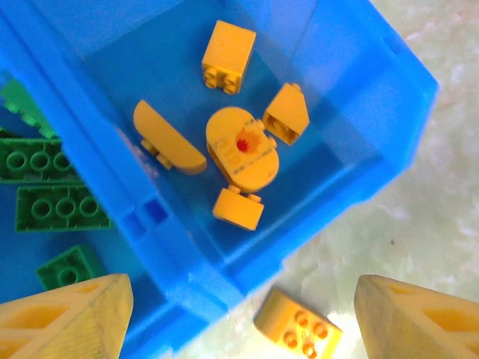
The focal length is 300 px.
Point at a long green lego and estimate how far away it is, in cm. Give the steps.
Pixel: (57, 207)
Endpoints: (62, 185), (63, 230)
Size in the image = √((63 − 62)² + (230 − 185)²) = 45 px
Real size ≈ 3.2 cm
Depth = focal length × real size ÷ size in the image = 300 × 3.2 ÷ 45 = 21.3 cm
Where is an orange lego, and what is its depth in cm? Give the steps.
Pixel: (227, 56)
Endpoints: (217, 86), (237, 26)
Size in the image = √((237 − 217)² + (86 − 26)²) = 63 px
Real size ≈ 4.7 cm
Depth = focal length × real size ÷ size in the image = 300 × 4.7 ÷ 63 = 22.4 cm
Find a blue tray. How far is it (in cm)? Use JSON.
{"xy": [88, 57], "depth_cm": 24.2}
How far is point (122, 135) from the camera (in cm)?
13.3
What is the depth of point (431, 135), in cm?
26.4
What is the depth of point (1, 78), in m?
0.210
